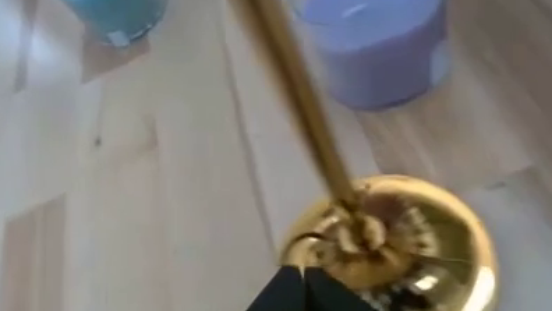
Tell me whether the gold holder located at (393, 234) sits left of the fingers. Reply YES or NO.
NO
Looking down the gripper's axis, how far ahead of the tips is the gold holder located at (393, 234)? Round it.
In the gripper's forward direction, the gap from the tips to the gold holder located at (393, 234) measures 1in.
